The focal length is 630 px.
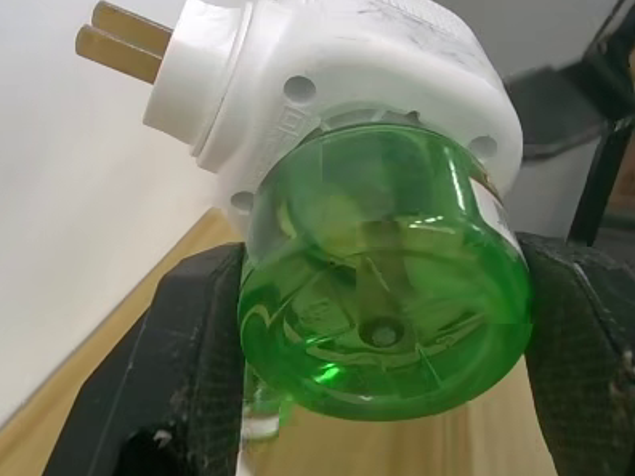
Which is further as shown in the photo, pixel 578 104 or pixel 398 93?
pixel 578 104

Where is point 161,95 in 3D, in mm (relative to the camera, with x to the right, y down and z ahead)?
(-26, -23, 104)

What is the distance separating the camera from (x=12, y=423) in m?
0.341

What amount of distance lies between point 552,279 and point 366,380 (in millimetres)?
30

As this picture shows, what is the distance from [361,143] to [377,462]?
11.51 inches

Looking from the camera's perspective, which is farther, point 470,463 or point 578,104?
point 470,463

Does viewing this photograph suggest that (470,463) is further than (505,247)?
Yes

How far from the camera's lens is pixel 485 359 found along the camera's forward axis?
9.0 cm

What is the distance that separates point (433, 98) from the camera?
0.102 meters

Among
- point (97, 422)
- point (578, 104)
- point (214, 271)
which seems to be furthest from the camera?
point (578, 104)

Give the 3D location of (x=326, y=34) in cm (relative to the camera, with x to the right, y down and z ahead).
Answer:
(0.1, -3.1, 9.6)

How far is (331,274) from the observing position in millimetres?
82

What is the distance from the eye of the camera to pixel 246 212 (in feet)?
0.366

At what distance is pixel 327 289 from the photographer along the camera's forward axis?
83mm

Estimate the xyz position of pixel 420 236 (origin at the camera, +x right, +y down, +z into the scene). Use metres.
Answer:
(0.013, 0.000, 0.079)

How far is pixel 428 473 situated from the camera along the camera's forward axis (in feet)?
1.134

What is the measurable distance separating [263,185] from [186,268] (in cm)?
1.8

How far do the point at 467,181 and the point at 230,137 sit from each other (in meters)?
0.040

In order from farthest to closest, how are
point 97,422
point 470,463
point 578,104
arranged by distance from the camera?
point 470,463
point 578,104
point 97,422

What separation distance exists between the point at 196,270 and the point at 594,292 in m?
0.052

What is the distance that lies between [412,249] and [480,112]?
36 mm

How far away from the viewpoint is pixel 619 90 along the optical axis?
0.190 meters

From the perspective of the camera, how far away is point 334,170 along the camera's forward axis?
0.090 meters
